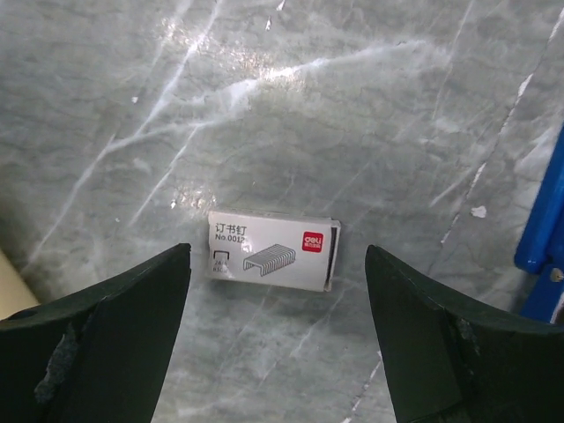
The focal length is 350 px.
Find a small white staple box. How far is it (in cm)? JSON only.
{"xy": [271, 252], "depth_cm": 15.1}
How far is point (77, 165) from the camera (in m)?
0.163
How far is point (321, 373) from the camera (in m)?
0.182
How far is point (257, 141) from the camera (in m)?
0.156
